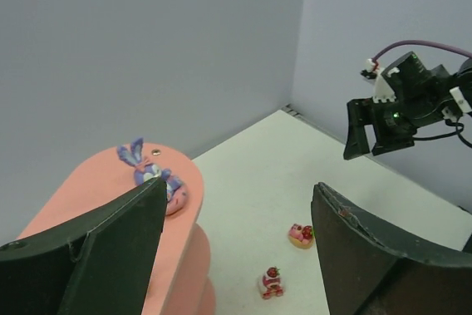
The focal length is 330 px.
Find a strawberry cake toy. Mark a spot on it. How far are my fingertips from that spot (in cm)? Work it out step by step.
Where the fingertips would meet: at (237, 187), depth ≈ 14.9 cm
Strawberry cake toy: at (301, 235), depth ≈ 76.0 cm
Ahead = object depth − fingertip depth = 76.0 − 14.9 = 61.1 cm
Right of the fingertips ≈ 12.8 cm
Down from the fingertips ≈ 18.2 cm
Total distance = √(ahead² + right² + down²) = √(61.1² + 12.8² + 18.2²) = 65.0 cm
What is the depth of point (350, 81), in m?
1.022
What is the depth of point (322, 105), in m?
1.145
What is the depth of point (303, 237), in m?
0.756
